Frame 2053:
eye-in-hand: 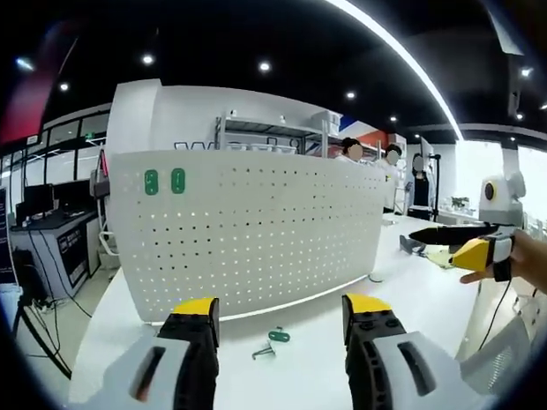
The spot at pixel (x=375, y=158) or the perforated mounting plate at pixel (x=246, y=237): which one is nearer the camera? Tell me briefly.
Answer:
That's the perforated mounting plate at pixel (x=246, y=237).
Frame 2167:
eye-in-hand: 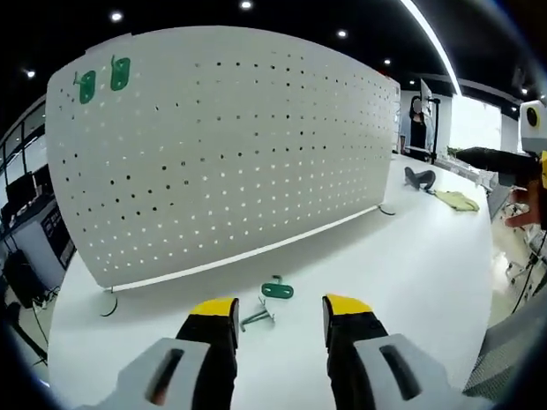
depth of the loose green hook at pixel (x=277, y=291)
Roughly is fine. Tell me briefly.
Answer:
About 24 cm from the camera.
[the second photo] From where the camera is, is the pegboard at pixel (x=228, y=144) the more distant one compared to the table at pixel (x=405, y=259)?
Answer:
No
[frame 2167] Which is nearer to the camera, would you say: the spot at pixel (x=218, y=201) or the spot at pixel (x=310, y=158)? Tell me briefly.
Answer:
The spot at pixel (x=218, y=201) is nearer the lens.
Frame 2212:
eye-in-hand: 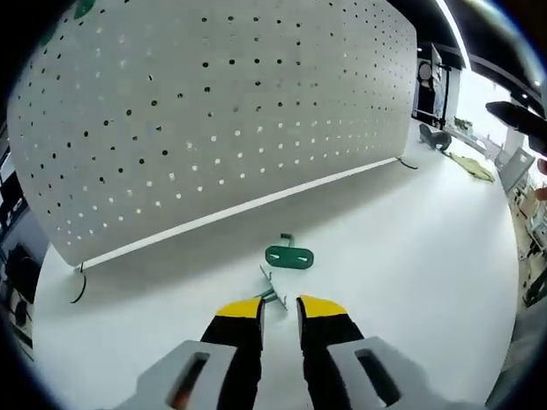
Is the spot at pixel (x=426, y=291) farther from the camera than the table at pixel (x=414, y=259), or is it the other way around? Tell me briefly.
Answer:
I think the table at pixel (x=414, y=259).
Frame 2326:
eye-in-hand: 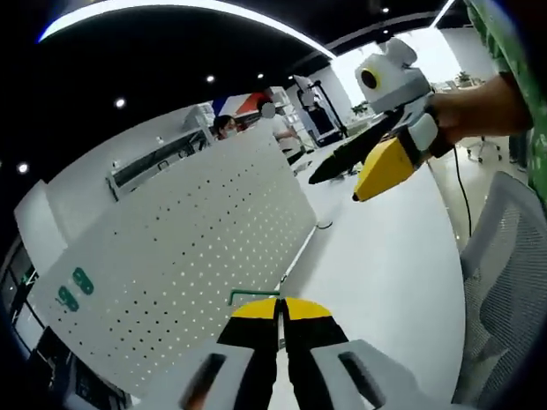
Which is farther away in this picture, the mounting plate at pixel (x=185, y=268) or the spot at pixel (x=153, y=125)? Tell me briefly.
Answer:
The spot at pixel (x=153, y=125) is deeper.
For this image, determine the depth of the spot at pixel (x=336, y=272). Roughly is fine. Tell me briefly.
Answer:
Its depth is about 39 cm.
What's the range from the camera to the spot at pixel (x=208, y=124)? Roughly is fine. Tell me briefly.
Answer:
Its depth is about 256 cm.
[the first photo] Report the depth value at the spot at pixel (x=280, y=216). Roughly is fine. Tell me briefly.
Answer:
39 cm.
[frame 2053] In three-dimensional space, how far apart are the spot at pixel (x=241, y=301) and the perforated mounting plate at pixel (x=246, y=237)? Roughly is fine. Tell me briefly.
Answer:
Close to 15 cm.
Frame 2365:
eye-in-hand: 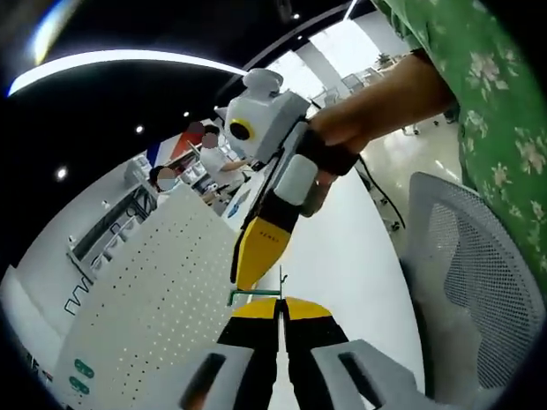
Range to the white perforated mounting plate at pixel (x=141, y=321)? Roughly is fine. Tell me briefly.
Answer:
It's 25 cm away.
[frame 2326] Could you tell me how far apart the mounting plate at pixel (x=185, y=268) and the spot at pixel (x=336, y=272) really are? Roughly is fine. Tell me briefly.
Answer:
32 cm or so.
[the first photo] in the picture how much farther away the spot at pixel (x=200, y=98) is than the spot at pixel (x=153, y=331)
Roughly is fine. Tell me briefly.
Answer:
My estimate is 209 cm.
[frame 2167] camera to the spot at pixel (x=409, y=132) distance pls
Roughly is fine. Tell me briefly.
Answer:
That's 205 cm.
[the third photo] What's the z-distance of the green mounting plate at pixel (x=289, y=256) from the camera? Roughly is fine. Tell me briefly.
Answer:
Depth: 16 cm.
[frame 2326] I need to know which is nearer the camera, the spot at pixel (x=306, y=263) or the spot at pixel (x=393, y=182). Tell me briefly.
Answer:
It's the spot at pixel (x=393, y=182).
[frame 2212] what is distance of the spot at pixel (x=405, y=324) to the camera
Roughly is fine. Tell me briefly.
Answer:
The camera is 11 cm from the spot at pixel (x=405, y=324).
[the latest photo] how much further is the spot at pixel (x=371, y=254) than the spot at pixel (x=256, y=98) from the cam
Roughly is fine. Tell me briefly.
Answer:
Something like 20 cm.
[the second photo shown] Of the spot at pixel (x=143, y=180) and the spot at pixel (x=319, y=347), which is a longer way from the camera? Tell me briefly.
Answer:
It's the spot at pixel (x=143, y=180).
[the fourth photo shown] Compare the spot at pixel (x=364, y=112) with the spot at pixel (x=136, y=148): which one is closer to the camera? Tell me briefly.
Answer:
The spot at pixel (x=136, y=148) is closer to the camera.
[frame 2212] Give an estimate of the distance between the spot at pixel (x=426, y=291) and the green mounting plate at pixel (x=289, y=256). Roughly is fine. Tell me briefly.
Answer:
They're about 15 cm apart.
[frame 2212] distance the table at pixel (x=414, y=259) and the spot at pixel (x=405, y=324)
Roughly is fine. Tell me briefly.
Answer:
Around 8 cm.
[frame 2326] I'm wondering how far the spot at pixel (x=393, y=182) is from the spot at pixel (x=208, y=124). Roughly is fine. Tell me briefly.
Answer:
296 cm or so.
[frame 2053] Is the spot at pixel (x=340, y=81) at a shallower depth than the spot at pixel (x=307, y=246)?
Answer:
No
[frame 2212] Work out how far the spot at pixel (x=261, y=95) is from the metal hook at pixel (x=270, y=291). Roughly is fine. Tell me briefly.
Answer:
About 19 cm, straight-line.
